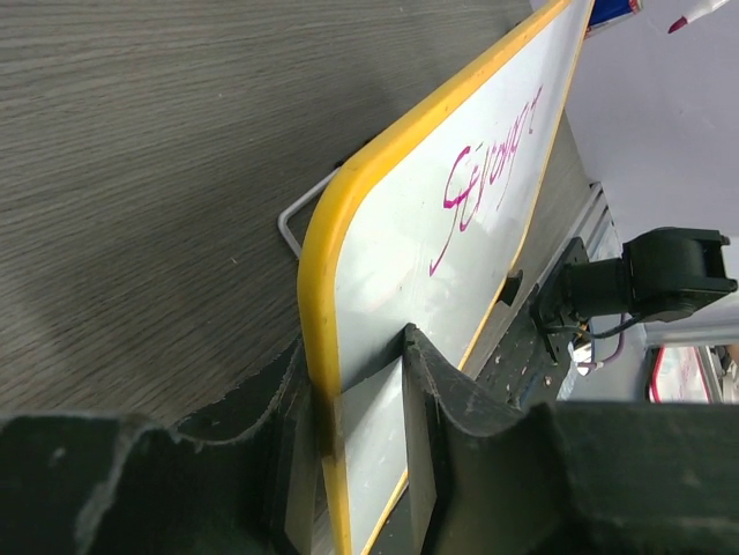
Input: Tell me how far into the scene the spot at (385, 16) sits, measured from the camera. A rough figure will do.
Output: ~36 cm
Input: How far is the spot at (504, 333) from where the picture was taken? A rough figure will do.
Output: ~41 cm
Input: Check which of the spot at (60, 300) and the spot at (626, 248) is farther from the camera.
Output: the spot at (626, 248)
Input: Which would the camera see as farther away: the spot at (410, 232) or the spot at (428, 494)?
Output: the spot at (410, 232)
Input: Tell me the distance between the spot at (410, 232) and the spot at (504, 333). A rough figure will do.
Output: ~32 cm
Input: Give the depth of the spot at (240, 123) relative to the camera. A rough figure will do.
Output: ~24 cm
Input: Next, the distance between the spot at (626, 248) and the spot at (385, 16). A rough figure will do.
Output: ~34 cm
